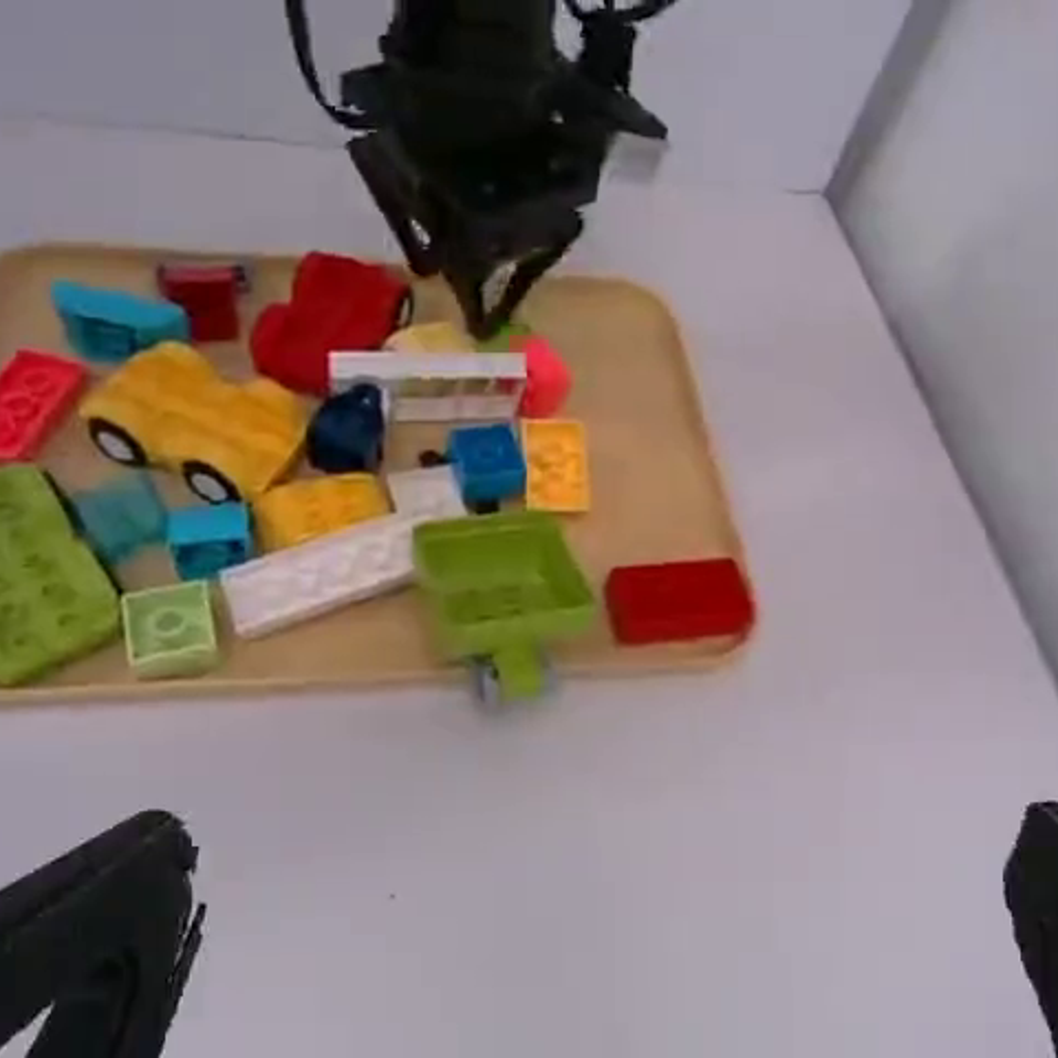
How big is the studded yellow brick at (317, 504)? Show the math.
Real size ≈ 5.8 cm
Opposite edges: (256, 524), (380, 484)
Size in the image = √((380 − 256)² + (524 − 484)²) = 130 px
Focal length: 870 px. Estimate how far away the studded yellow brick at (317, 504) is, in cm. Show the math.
Distance from the camera = focal length × real size ÷ size in the image = 870 × 5.8 ÷ 130 = 38.8 cm
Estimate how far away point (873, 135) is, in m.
0.65
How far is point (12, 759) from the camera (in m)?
0.33
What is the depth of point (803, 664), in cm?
43.2
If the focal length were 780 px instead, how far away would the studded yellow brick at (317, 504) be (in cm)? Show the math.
Distance from the camera = focal length × real size ÷ size in the image = 780 × 5.8 ÷ 130 = 34.8 cm
